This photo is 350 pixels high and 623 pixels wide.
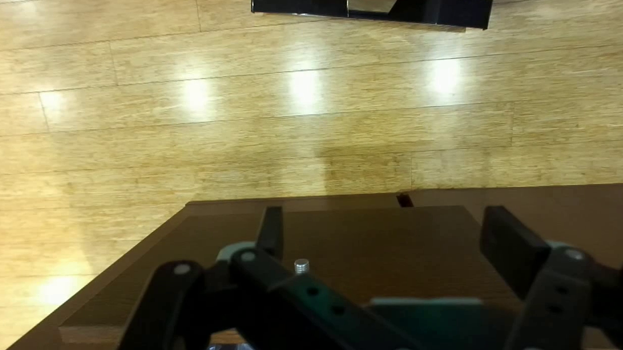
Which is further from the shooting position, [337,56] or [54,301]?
[54,301]

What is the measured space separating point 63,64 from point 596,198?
166.3 centimetres

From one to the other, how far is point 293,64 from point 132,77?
0.525 meters

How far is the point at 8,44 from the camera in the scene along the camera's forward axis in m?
1.209

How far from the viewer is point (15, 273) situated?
1484 millimetres

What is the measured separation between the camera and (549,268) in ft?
0.344

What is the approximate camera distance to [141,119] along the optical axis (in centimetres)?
123.5

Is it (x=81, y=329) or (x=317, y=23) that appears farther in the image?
(x=317, y=23)

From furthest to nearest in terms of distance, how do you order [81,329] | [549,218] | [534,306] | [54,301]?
[54,301]
[549,218]
[81,329]
[534,306]

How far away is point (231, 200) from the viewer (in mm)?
1282

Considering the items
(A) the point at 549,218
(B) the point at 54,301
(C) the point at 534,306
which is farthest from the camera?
(B) the point at 54,301

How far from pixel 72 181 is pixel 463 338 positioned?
5.031 ft

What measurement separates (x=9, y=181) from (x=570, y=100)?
74.76 inches

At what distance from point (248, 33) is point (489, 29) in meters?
0.696

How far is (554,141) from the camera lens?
111.7cm

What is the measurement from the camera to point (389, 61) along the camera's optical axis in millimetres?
1101

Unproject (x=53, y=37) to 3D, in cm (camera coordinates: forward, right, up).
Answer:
(118.7, -82.1, 43.8)

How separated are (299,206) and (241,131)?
31.2 centimetres

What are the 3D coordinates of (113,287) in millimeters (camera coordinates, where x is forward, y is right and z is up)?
(740, -397, -225)

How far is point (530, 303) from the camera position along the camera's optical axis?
0.088 m

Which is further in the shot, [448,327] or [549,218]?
[549,218]

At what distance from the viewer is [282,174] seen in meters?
1.240

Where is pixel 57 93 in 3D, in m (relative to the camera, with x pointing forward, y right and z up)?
(1.241, -0.846, 0.272)
